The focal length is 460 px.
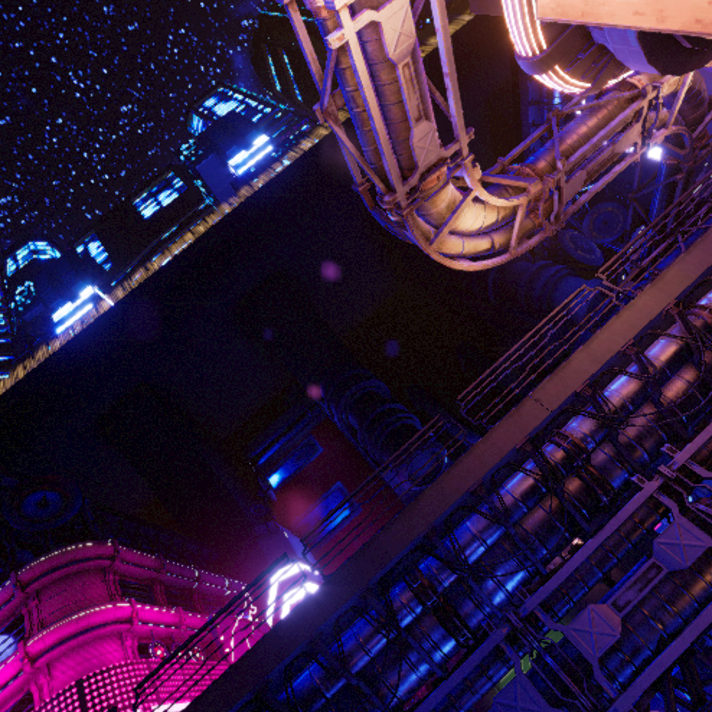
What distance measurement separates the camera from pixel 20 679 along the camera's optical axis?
24945mm

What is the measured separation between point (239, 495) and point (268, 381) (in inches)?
804

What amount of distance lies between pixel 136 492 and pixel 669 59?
8226 centimetres

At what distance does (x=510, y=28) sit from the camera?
32.2ft

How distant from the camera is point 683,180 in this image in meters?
21.2

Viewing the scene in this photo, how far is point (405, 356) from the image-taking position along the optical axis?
76.9 metres

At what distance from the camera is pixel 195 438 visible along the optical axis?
213ft

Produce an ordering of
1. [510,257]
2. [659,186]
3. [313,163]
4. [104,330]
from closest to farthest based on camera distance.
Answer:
[510,257], [659,186], [104,330], [313,163]

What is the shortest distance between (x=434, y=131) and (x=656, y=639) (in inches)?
489

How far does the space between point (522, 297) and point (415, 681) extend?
4909cm

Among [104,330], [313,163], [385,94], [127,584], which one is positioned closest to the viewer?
[385,94]

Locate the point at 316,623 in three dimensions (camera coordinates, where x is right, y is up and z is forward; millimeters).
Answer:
(-938, -5953, 10484)

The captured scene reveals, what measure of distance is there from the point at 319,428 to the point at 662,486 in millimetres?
57674

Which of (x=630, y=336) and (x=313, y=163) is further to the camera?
(x=313, y=163)

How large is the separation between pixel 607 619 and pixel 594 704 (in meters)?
1.72

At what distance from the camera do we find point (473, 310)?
66365 millimetres

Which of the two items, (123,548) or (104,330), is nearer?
(123,548)

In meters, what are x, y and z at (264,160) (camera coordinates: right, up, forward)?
(-15.68, 33.01, 75.61)

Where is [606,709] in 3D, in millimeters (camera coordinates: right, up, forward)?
(4939, -7057, 9917)

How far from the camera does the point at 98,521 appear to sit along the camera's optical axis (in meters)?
33.4

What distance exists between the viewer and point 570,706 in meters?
10.4

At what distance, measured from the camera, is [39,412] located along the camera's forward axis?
58908mm

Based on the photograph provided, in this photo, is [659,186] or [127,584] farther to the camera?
[127,584]
